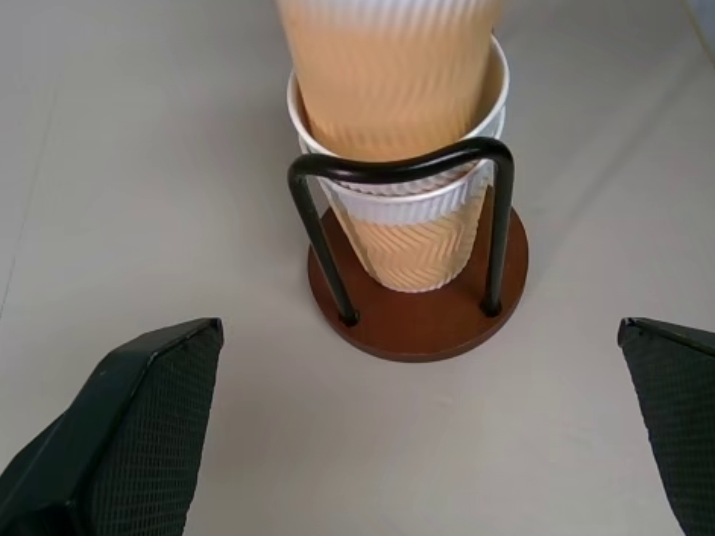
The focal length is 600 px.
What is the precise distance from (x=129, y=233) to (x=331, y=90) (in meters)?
0.200

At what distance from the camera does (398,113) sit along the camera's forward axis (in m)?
0.167

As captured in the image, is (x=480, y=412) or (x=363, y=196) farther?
(x=480, y=412)

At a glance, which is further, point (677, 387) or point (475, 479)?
point (475, 479)

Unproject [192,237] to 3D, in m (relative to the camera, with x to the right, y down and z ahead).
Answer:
(-0.087, -0.016, 0.317)

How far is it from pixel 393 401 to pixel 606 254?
0.121 metres

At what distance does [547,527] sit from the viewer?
22.9cm

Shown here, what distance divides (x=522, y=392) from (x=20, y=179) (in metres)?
0.312

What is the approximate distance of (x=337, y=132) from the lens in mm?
180

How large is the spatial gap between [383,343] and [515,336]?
59 mm

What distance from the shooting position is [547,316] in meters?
0.269

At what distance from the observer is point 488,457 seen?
24.4 centimetres

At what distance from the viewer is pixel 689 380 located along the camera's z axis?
8.3cm

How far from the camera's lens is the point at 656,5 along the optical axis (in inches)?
13.72

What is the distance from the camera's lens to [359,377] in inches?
10.53

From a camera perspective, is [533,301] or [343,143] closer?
[343,143]

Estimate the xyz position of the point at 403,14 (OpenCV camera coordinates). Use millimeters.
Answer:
(11, -59, 141)

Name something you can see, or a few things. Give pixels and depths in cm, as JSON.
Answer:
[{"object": "tan paper cup", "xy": [409, 239], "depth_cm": 21.9}]
